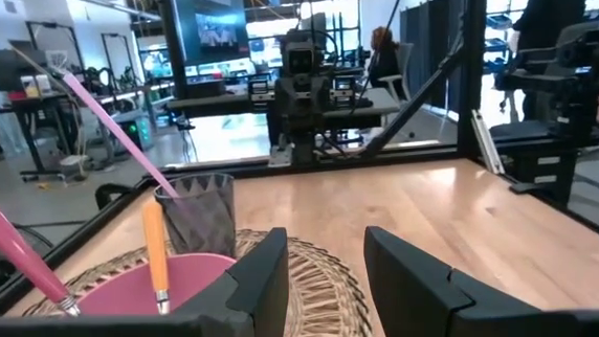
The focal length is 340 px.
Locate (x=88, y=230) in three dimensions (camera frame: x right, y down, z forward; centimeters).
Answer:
(-34.8, 10.3, 54.6)

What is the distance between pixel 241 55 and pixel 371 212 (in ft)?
3.96

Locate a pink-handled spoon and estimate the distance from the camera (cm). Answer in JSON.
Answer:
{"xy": [18, 248], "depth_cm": 24.2}

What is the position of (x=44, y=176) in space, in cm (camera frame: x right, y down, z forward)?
(-315.0, 9.8, 408.8)

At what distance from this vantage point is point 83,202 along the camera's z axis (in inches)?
124.46

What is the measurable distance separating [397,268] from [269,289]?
0.03 m

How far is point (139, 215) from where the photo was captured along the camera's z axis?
620 millimetres

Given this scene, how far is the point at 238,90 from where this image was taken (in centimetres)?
119.1

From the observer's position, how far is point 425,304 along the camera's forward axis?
0.219 feet

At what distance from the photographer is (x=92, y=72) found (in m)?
4.55

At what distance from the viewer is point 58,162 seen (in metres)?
4.17

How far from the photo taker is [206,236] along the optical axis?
36.5 cm

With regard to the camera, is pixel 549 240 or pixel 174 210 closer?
pixel 174 210

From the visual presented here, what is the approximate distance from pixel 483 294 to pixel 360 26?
4.77 m

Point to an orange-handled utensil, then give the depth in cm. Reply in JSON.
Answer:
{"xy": [156, 248], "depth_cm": 31.0}

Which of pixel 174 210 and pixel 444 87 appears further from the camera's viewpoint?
pixel 444 87

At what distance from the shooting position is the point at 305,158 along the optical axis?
766 millimetres

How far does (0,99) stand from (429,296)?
5493 mm

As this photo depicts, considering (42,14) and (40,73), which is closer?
(40,73)
